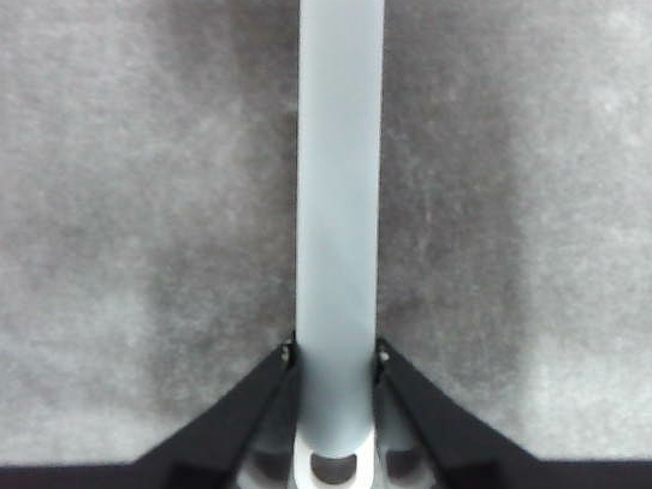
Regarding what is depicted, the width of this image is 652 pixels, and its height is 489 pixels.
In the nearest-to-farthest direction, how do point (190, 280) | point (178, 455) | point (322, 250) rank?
point (178, 455) < point (322, 250) < point (190, 280)

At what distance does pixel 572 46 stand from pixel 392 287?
0.081 meters

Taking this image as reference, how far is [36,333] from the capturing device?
5.27 inches

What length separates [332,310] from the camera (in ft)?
0.378

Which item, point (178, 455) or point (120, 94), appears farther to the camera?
point (120, 94)

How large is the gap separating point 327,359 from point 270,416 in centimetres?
2.2

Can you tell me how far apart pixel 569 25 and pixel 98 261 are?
137mm

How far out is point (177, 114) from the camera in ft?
0.457

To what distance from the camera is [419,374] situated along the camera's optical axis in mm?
110

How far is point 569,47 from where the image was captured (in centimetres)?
14.5

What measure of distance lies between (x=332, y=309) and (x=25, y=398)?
0.079 m

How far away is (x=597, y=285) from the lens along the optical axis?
14.1cm

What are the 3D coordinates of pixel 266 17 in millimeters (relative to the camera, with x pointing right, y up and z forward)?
(-15, 59, 142)

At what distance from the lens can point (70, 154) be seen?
5.41 inches

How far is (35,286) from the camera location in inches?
5.31

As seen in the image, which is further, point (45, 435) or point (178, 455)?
point (45, 435)

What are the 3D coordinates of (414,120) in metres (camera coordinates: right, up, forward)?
(0.023, 0.032, 0.142)
